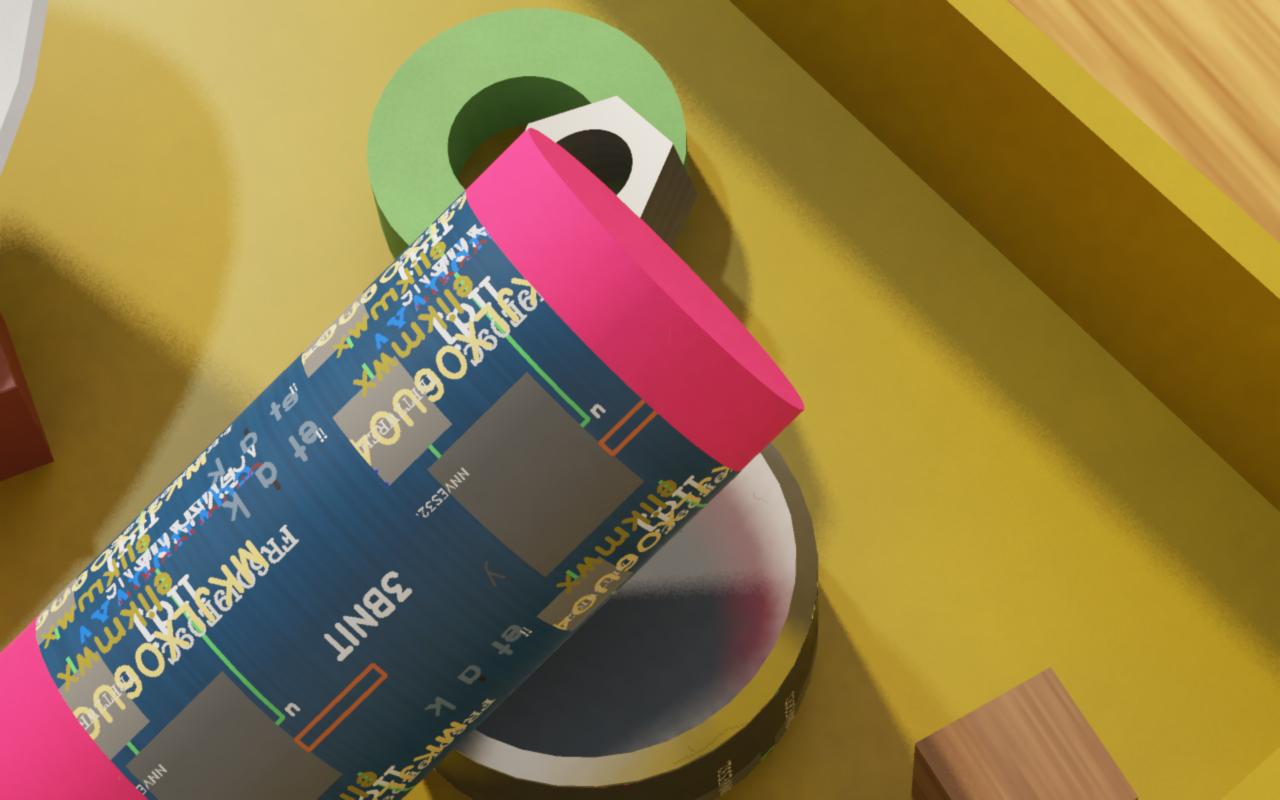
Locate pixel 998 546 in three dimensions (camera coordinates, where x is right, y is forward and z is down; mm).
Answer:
(70, 642, 29)

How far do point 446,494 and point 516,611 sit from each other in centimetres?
2.5

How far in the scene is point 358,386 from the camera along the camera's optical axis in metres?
0.540

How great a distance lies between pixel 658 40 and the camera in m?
0.697

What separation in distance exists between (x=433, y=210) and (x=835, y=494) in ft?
0.323

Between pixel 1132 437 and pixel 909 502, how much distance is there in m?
0.046

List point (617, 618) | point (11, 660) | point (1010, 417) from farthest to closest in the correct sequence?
point (1010, 417), point (617, 618), point (11, 660)

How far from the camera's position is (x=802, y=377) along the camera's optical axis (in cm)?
66.0

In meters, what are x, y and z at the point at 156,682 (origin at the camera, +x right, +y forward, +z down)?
(-0.079, 0.541, 0.046)

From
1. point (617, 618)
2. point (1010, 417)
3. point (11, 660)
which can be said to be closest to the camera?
point (11, 660)

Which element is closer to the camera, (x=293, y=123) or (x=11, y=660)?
(x=11, y=660)

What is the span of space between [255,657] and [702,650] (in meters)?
0.095

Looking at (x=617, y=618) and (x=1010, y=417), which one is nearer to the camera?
(x=617, y=618)

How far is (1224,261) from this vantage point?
590mm

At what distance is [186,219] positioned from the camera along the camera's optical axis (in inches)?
26.90

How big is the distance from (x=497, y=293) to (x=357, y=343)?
28 millimetres

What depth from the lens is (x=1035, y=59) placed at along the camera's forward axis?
0.606m

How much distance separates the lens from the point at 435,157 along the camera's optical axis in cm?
66.5

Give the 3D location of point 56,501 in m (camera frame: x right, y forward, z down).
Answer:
(-0.116, 0.656, 0.020)

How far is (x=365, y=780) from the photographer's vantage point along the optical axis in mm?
551

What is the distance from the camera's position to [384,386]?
0.538 meters

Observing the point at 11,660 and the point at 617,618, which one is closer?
the point at 11,660

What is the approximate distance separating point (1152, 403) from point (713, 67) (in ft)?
0.388
